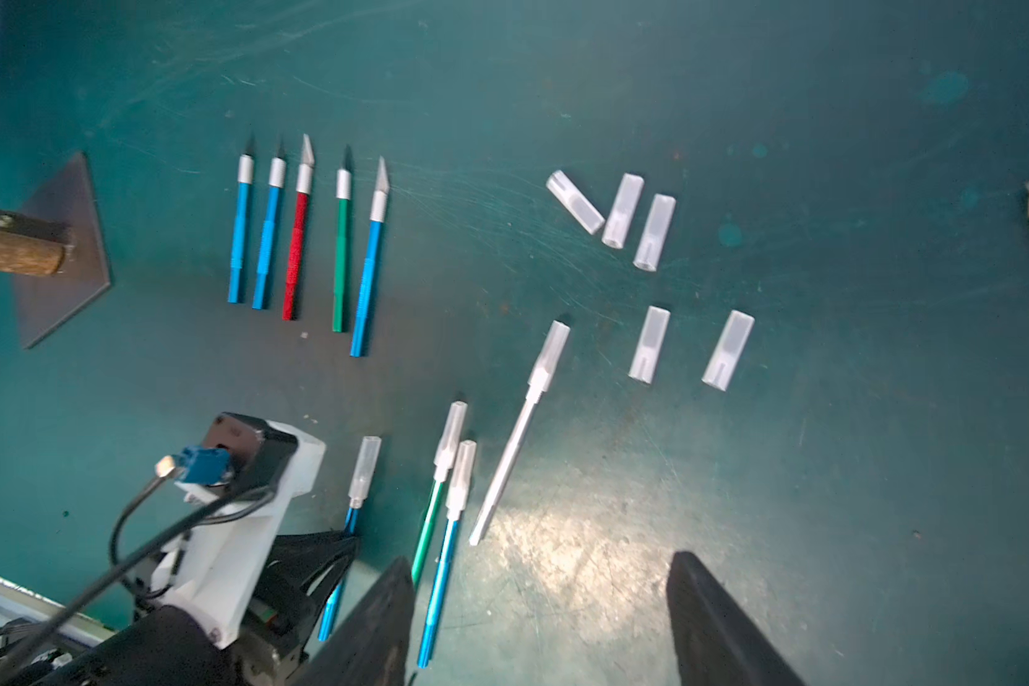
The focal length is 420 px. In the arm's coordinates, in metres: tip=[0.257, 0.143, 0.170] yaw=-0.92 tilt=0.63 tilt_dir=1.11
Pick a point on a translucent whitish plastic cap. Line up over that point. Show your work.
Translucent whitish plastic cap: at (369, 450)
Going straight down, the gripper lands at: (617, 466)
Gap right in the image ≈ -0.171 m
Gap up in the image ≈ 0.001 m
Image right, in the arm's axes = (cos(yaw), sin(yaw)) = (cos(-0.92), sin(-0.92)) = (0.606, -0.796)
Image up, in the arm's axes = (-sin(yaw), cos(yaw)) = (0.796, 0.606)
Move = gap right * image right + gap up * image up = -0.171 * (0.606, -0.796) + 0.001 * (0.796, 0.606) = (-0.103, 0.137) m
New position = tip + move = (0.257, 0.143) + (-0.103, 0.137) = (0.154, 0.280) m
Distance to move = sqrt((-0.103)^2 + 0.137^2) = 0.171 m
Already lined up (within 0.02 m)? 0.171 >= 0.02, so no
